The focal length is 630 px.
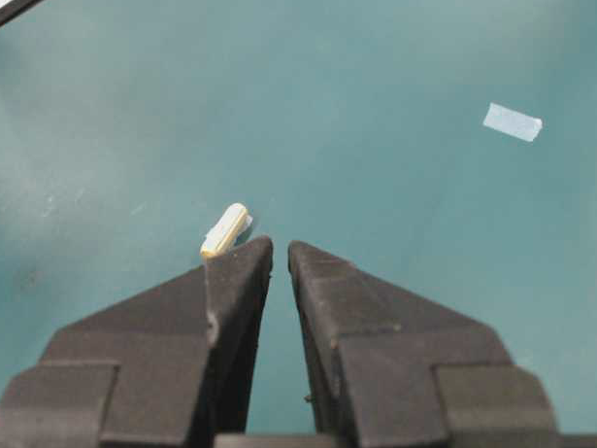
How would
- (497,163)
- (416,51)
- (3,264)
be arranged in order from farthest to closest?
(416,51) > (497,163) > (3,264)

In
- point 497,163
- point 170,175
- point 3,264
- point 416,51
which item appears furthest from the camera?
point 416,51

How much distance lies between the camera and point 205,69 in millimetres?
288

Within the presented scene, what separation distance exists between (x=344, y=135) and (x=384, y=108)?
30 millimetres

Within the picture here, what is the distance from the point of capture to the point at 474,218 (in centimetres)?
26.8

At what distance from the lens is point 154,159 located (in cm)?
25.2

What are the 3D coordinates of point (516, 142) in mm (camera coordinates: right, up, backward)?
(105, 39, -304)

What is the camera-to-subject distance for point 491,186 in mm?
282

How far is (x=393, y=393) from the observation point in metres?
0.073

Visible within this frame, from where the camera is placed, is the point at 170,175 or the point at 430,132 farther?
the point at 430,132

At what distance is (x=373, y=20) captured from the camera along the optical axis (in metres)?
0.338

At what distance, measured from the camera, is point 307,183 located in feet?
0.856

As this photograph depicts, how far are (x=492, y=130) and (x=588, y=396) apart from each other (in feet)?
0.434

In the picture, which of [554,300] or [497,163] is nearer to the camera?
[554,300]

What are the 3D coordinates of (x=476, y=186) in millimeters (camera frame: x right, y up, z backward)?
(79, 17, -280)

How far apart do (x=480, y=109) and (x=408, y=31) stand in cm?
6.2

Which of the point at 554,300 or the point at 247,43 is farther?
the point at 247,43

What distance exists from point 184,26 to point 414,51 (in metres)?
0.117

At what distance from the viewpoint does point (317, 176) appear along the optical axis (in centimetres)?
26.4

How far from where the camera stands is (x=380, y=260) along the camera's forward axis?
0.245m

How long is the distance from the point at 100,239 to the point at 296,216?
0.245 ft

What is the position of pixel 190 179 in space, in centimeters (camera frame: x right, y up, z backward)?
(-4.3, 1.8, -25.0)

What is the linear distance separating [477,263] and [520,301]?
0.022 m
